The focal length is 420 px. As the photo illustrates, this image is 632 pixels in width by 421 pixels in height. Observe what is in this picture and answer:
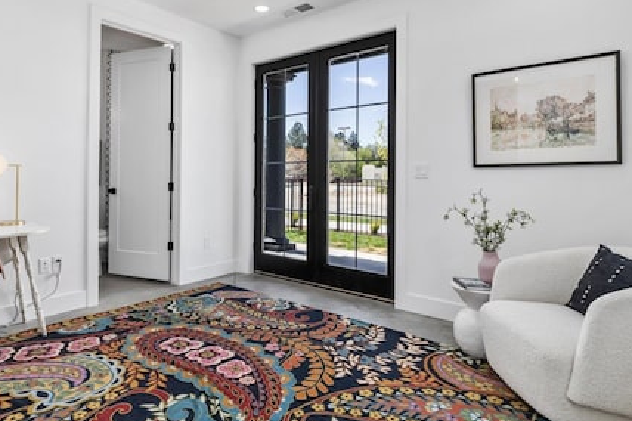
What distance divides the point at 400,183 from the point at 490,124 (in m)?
0.82

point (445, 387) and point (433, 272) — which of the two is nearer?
point (445, 387)

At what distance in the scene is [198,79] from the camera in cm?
431

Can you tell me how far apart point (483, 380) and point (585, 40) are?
219 centimetres

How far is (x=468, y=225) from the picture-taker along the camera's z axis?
3.22 m

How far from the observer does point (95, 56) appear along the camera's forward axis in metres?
3.38

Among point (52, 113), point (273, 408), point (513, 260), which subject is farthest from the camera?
point (52, 113)

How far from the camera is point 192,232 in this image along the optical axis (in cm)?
436

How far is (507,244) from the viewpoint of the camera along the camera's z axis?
123 inches

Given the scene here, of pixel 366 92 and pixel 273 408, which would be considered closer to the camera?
pixel 273 408

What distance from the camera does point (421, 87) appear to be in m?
3.46

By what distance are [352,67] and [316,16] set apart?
2.08 ft

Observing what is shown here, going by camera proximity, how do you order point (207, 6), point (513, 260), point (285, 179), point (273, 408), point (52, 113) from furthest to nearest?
point (285, 179)
point (207, 6)
point (52, 113)
point (513, 260)
point (273, 408)

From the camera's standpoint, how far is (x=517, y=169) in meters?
3.08

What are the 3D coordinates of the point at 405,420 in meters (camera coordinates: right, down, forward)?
(0.39, 0.92, 1.99)

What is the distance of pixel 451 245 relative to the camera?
3389 millimetres

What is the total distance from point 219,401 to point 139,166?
305cm

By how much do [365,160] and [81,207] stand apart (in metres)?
2.50

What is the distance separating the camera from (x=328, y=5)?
12.7 ft

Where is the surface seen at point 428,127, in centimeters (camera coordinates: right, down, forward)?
(90, -67, 345)

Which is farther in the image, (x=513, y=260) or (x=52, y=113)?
(x=52, y=113)

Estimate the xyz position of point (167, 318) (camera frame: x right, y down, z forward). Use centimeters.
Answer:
(-113, 81, 321)

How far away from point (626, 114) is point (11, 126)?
415 cm
